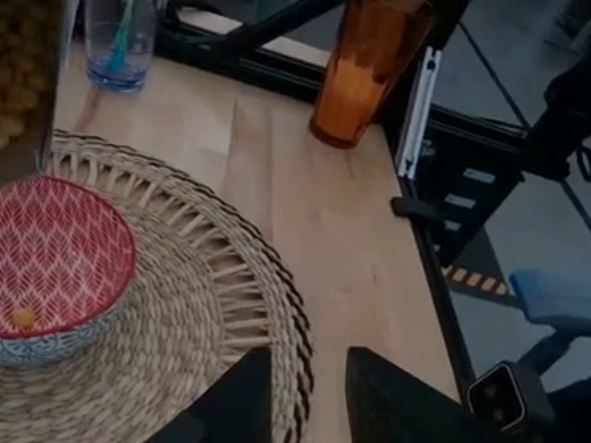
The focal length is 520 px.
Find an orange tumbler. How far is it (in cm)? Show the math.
Location: (387, 22)
Edges: (337, 46), (394, 83)
Apparent size = √((394 - 337)² + (83 - 46)²) = 68 px
Actual size ≈ 7.1 cm
Depth = focal length × actual size / apparent size = 520 × 7.1 / 68 = 54.3 cm
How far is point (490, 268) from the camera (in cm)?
211.0
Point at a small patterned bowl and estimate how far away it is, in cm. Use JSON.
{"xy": [10, 257], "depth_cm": 28.3}
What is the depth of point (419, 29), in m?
0.513
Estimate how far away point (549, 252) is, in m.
2.365
